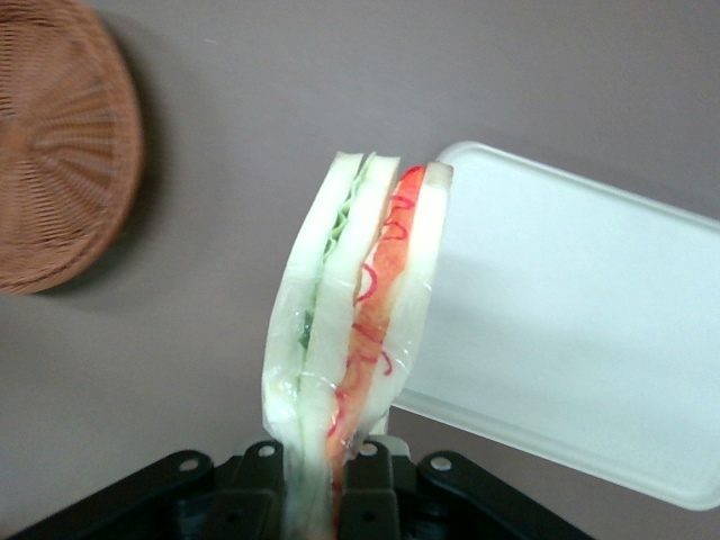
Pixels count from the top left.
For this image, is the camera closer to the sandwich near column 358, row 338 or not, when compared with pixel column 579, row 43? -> Yes
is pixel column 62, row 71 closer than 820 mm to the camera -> Yes
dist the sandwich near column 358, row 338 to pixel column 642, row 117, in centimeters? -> 39.1 cm
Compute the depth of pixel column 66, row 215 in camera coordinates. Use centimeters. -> 43.3 cm
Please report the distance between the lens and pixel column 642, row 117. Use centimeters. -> 38.6 cm
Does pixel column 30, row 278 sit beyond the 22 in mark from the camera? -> No
